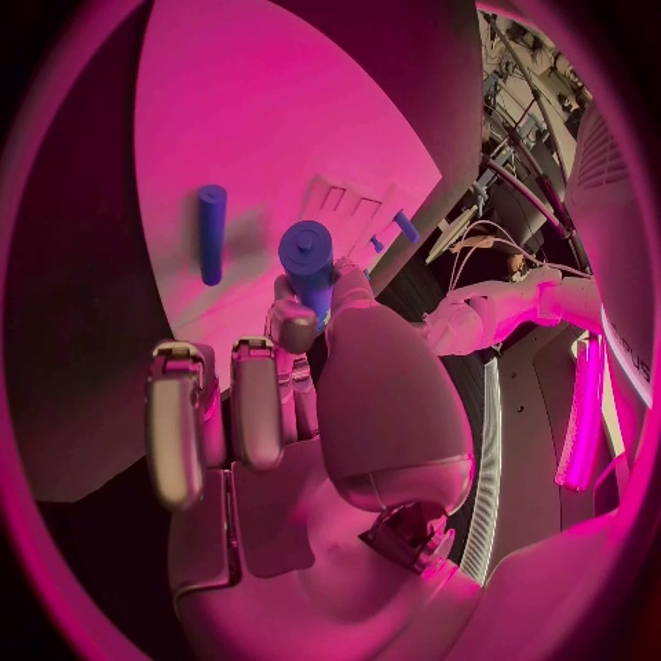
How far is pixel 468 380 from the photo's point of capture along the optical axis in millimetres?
1746

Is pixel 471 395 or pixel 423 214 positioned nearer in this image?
pixel 423 214

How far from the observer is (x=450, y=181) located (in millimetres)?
303

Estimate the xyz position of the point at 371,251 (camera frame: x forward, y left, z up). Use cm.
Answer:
(29.1, -7.5, 10.3)

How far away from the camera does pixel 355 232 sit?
0.579 feet

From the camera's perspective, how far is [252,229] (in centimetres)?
11.4

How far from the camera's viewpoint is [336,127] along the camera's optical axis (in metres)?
0.092

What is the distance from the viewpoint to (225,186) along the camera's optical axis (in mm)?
78

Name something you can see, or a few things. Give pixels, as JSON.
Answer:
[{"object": "small blue cylinder", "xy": [307, 262]}]

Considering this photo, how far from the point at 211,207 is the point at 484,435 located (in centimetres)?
262.6

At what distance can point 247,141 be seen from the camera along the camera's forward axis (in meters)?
0.068

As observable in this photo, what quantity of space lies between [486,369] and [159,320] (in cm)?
345.2

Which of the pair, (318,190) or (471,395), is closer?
(318,190)

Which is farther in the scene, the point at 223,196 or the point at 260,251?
the point at 260,251

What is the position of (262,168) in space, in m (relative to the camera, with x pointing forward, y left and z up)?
(0.086, 0.035, 0.072)

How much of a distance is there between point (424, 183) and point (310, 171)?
229 millimetres

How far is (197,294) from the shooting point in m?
0.116

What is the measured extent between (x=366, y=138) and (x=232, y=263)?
12.7 cm
